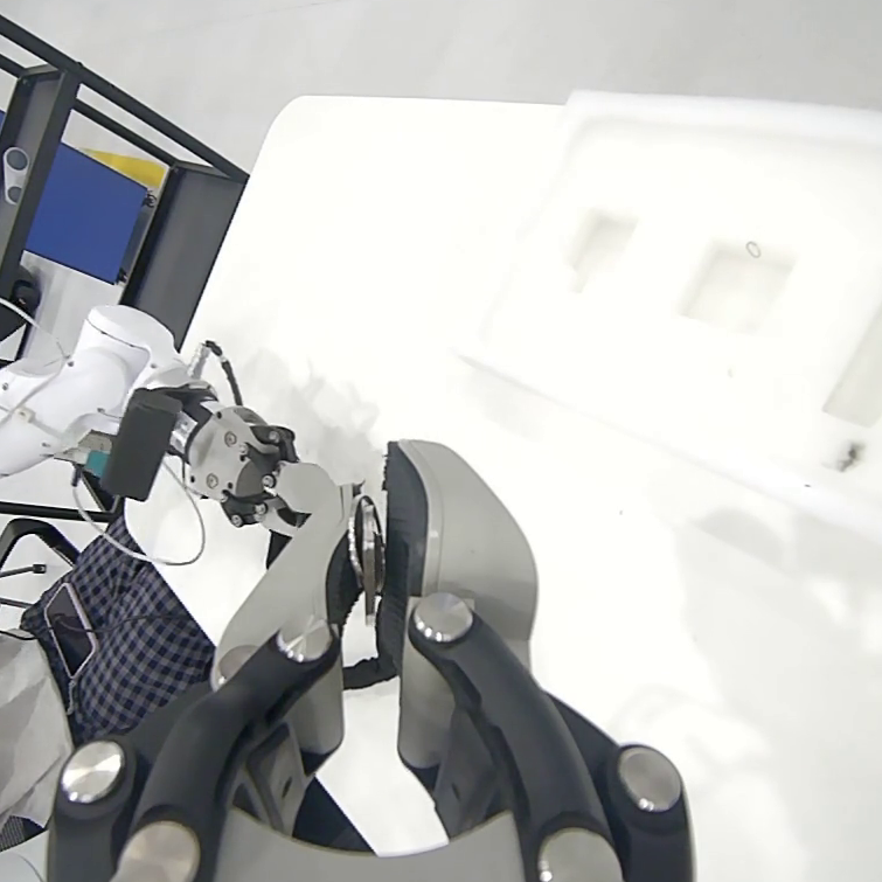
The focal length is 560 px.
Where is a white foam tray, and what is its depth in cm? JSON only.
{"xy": [811, 301], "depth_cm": 29.2}
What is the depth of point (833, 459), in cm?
27.4
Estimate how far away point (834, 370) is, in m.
0.28
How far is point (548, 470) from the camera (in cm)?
40.6
